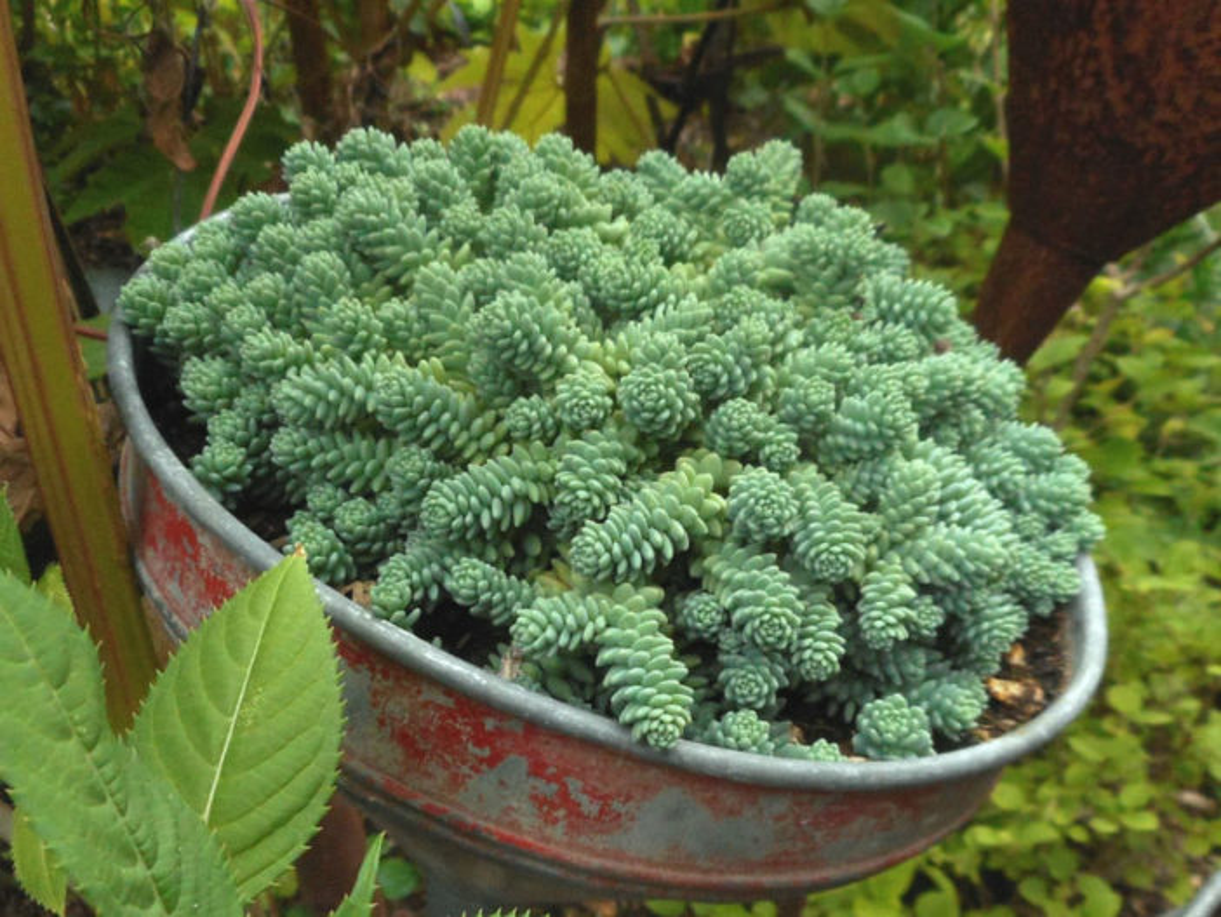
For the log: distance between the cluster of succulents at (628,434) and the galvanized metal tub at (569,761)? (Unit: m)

0.106 m

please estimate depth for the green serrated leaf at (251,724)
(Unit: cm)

46.6 cm

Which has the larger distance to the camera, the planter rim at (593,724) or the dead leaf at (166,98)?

the dead leaf

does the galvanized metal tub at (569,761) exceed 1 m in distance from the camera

no

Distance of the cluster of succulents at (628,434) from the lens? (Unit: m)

0.548 m

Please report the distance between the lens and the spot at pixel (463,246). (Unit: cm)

59.3 cm

